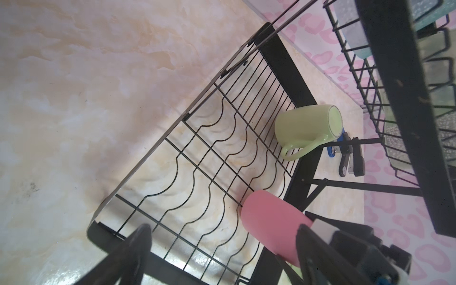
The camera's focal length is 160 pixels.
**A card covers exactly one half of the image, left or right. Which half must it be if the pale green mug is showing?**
left

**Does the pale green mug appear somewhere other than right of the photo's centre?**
no

